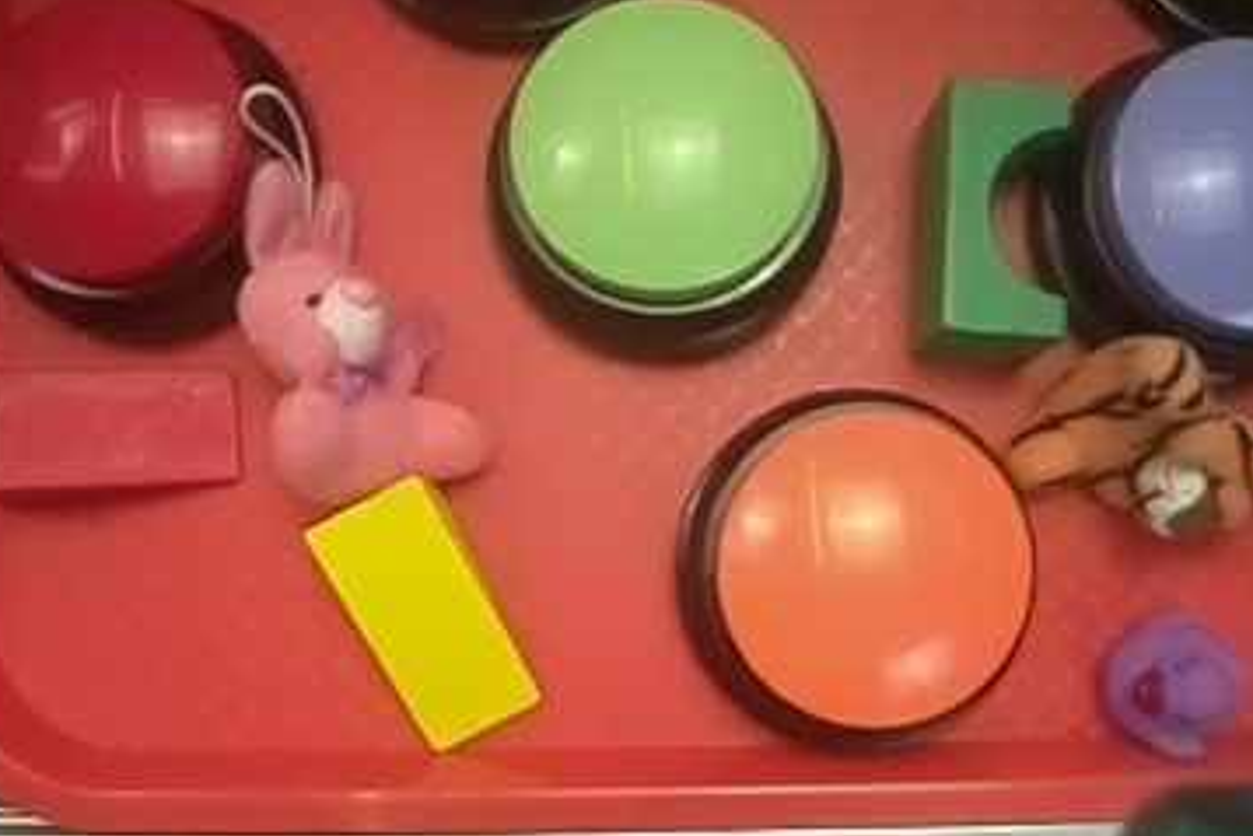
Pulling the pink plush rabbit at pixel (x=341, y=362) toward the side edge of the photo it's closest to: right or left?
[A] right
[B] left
B
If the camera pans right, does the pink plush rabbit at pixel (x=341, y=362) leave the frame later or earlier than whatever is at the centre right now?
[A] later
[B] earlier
B
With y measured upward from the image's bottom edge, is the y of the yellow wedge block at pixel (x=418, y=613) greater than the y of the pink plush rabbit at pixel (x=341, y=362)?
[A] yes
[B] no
B
